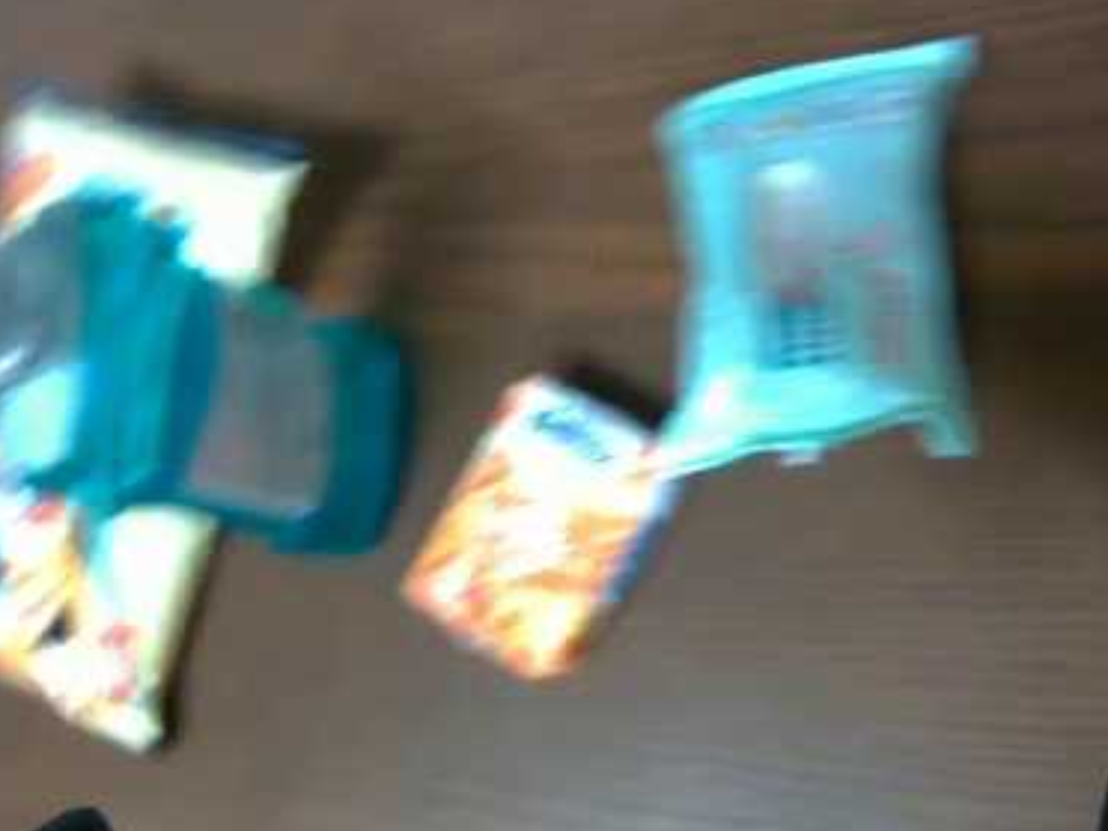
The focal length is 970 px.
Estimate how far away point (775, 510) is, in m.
0.28
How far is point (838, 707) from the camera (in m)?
0.27
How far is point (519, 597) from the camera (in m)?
0.28
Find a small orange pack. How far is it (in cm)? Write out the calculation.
Position in the image: (561, 504)
Endpoints: (474, 644), (613, 408)
Size in pixels = √((613 − 474)² + (644 − 408)²) = 274 px
Actual size ≈ 7.9 cm
Depth = focal length × actual size / size in pixels = 970 × 7.9 / 274 = 28.0 cm
